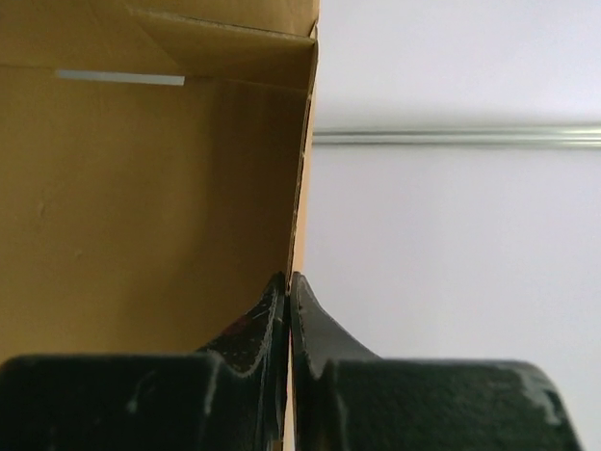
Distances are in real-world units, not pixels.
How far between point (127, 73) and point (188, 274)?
99 mm

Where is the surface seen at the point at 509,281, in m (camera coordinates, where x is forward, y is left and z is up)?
(0.601, -0.335, -0.090)

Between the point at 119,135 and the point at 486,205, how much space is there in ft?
2.092

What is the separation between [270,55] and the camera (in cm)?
15.5

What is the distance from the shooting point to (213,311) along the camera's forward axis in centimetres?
18.8

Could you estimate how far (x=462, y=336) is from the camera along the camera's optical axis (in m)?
0.576

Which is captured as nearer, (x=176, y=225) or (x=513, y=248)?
(x=176, y=225)

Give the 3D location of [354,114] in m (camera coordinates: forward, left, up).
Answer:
(0.736, -0.106, 0.217)

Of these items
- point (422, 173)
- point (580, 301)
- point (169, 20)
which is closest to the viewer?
point (169, 20)

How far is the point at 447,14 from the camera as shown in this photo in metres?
0.527

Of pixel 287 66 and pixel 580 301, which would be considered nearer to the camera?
pixel 287 66

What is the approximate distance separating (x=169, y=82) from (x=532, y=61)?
60.1 cm

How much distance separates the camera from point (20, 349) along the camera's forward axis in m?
0.203

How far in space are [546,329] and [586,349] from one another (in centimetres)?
5.5

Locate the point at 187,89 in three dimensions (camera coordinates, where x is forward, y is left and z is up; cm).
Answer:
(17.6, 5.3, 6.4)

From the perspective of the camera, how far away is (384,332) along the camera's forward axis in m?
0.603

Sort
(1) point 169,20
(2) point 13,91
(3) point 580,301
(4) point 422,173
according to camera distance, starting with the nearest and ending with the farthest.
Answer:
(1) point 169,20, (2) point 13,91, (3) point 580,301, (4) point 422,173

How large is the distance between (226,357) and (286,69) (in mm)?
129

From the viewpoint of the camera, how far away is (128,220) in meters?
0.184

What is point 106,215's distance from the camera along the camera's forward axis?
0.184 meters

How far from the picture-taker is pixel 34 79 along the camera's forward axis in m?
0.178

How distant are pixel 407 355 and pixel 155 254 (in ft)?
1.629

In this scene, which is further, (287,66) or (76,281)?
(76,281)
